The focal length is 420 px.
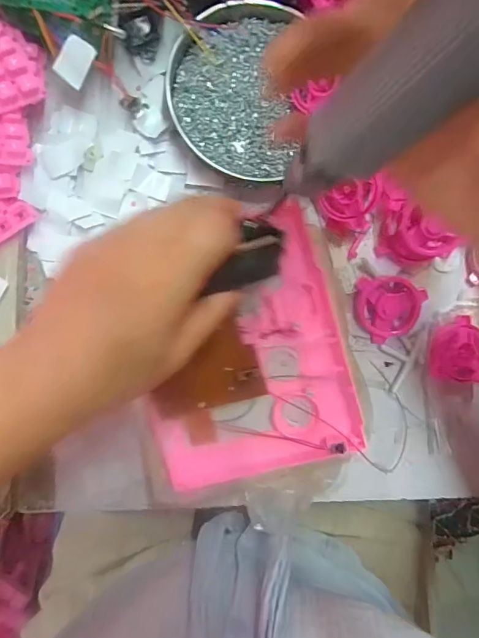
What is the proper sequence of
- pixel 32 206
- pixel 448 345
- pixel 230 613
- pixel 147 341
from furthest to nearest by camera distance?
pixel 448 345
pixel 32 206
pixel 230 613
pixel 147 341

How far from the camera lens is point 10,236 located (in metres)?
0.30

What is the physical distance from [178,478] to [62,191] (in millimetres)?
228

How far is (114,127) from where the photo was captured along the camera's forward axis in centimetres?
33.2

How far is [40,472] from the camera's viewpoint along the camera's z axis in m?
0.31

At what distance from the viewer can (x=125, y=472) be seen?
0.32 metres

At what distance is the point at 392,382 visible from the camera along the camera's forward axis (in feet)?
1.14

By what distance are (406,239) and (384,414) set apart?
0.14 m

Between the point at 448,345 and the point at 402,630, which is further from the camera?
the point at 448,345

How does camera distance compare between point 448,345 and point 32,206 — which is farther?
point 448,345

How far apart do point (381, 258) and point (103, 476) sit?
0.914 ft

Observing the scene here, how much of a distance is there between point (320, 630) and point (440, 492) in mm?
160

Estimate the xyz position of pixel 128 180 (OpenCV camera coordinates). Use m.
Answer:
(-0.085, -0.107, 0.325)

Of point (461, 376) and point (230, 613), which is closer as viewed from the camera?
point (230, 613)

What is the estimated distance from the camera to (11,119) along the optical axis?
11.71 inches

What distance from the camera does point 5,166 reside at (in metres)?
0.30

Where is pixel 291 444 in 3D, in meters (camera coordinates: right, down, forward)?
(0.035, 0.083, 0.280)

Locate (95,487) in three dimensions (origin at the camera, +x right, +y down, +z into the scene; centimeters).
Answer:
(-10.9, 12.8, 32.2)

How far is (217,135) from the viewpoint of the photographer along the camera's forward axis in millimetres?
333

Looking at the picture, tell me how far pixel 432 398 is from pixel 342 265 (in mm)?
131

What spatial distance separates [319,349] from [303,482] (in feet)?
0.33

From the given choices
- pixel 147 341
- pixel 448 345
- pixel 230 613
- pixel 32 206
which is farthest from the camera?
pixel 448 345

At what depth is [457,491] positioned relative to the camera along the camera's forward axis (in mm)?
340
